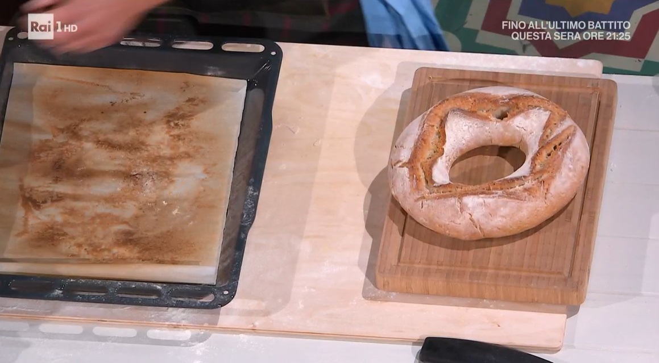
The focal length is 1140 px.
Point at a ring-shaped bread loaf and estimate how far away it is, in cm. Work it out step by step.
Pixel: (497, 196)
Opposite edges: (390, 180), (588, 146)
Span in pixels = √((588 - 390)² + (180 - 146)²) = 201 px
Actual span ≈ 28.1 cm
Distance from the camera = focal length × actual span / span in pixels = 1140 × 28.1 / 201 = 159.4 cm
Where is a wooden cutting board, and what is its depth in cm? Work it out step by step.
Pixel: (520, 254)
Opposite edges: (448, 295), (583, 79)
Span in pixels = √((583 - 448)² + (295 - 79)²) = 255 px
Actual span ≈ 35.8 cm
Distance from the camera = focal length × actual span / span in pixels = 1140 × 35.8 / 255 = 160.0 cm
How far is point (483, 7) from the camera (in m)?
2.32
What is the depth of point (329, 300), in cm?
164.4
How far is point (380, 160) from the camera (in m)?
1.75
